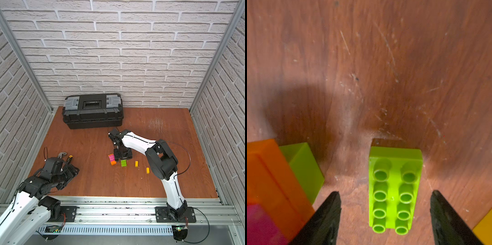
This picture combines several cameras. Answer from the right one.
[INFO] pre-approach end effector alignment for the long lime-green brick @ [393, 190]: 0.4 centimeters right / 0.5 centimeters up.
